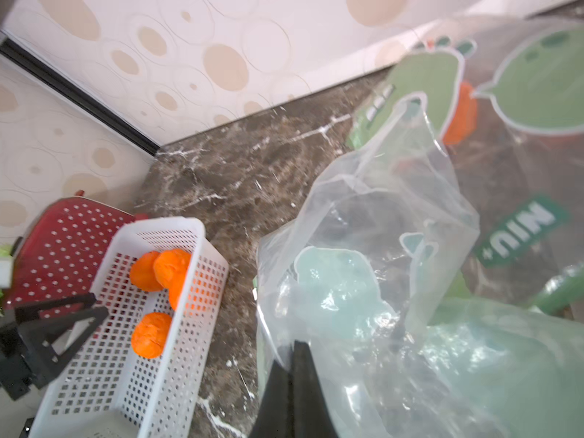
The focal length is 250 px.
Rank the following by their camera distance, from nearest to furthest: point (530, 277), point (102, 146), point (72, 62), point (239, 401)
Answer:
point (530, 277) → point (239, 401) → point (72, 62) → point (102, 146)

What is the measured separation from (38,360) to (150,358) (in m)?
0.162

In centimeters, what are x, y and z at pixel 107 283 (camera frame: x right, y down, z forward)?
(-34.6, 11.3, 46.2)

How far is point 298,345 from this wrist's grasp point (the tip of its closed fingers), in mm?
9

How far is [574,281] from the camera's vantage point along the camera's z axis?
0.559 ft

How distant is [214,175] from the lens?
0.582 metres

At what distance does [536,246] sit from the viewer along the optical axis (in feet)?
0.607

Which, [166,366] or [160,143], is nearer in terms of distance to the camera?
[166,366]

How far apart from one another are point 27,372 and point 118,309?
19.7 centimetres

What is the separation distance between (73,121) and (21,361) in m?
0.643

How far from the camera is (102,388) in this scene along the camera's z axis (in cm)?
42.9

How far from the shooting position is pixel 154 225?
42.7cm

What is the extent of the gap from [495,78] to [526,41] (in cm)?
3.8

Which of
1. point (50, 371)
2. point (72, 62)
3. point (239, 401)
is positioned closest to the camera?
point (50, 371)

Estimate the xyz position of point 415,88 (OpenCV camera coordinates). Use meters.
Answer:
(0.146, -0.143, 0.286)

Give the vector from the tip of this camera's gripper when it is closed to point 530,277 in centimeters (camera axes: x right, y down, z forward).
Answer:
(18.2, -0.8, 9.2)

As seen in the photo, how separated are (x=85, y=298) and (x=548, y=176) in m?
0.551

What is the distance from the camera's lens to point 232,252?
0.456 metres

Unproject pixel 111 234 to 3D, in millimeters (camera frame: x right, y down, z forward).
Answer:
(-408, 33, 554)

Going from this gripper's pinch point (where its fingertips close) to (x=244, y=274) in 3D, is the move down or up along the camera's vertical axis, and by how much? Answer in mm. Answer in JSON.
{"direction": "down", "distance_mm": 39}

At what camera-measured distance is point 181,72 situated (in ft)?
1.889

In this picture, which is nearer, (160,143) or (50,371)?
(50,371)

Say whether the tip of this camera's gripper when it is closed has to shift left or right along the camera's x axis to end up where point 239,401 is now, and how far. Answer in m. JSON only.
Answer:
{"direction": "left", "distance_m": 0.073}

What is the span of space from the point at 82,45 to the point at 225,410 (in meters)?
0.755

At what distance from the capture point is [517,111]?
20.3cm

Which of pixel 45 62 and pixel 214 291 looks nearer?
pixel 214 291

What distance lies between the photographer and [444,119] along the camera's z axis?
0.254 metres
